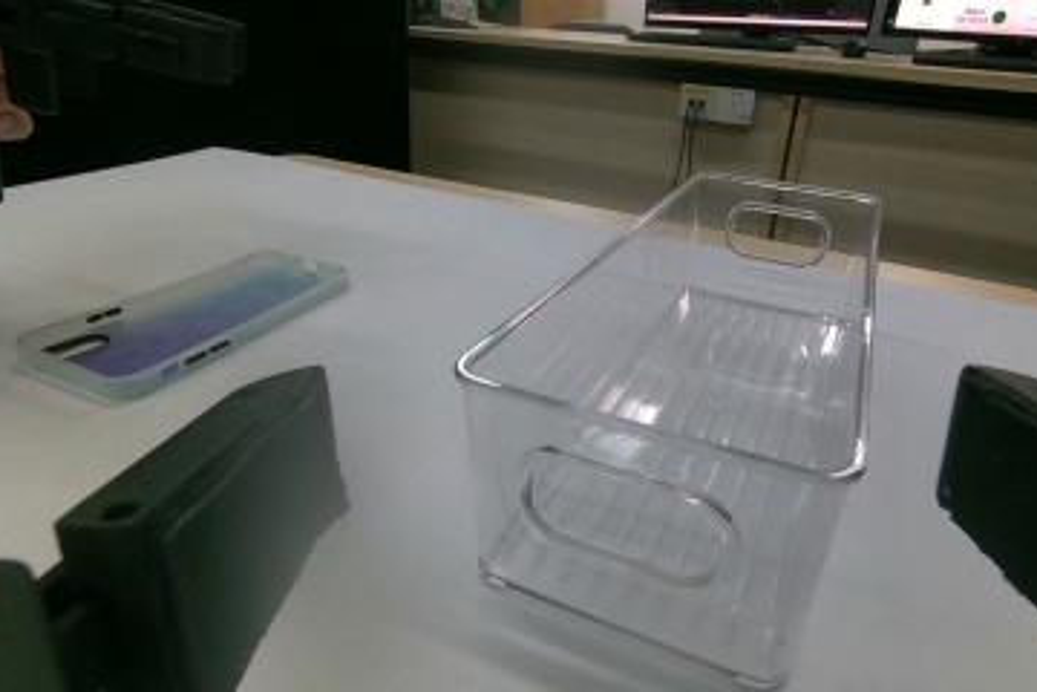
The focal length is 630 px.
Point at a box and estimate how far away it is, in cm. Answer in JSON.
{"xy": [669, 384], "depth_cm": 29.1}
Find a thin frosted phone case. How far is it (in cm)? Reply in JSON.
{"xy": [139, 341], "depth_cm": 30.4}
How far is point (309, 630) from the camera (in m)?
0.176
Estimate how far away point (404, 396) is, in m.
0.277
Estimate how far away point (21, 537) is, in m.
0.201
